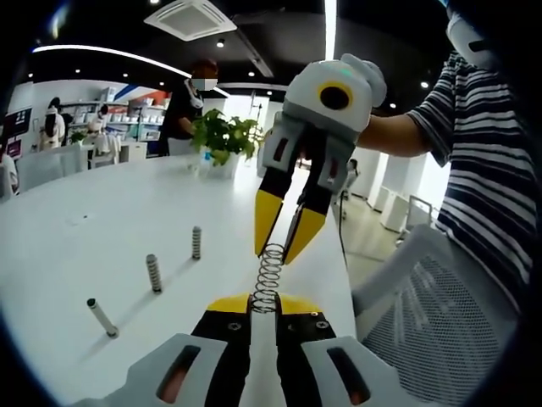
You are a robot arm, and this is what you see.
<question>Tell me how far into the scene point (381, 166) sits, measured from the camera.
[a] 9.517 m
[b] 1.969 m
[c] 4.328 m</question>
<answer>[c] 4.328 m</answer>
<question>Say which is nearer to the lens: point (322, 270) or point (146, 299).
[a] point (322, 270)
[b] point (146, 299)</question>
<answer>[b] point (146, 299)</answer>
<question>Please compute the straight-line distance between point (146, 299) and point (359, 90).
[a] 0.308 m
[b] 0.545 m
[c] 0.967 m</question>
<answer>[a] 0.308 m</answer>
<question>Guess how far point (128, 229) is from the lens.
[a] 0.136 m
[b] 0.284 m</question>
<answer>[b] 0.284 m</answer>
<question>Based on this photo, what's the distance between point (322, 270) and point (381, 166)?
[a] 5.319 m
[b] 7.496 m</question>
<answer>[a] 5.319 m</answer>
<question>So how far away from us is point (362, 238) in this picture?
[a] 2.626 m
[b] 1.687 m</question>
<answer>[a] 2.626 m</answer>
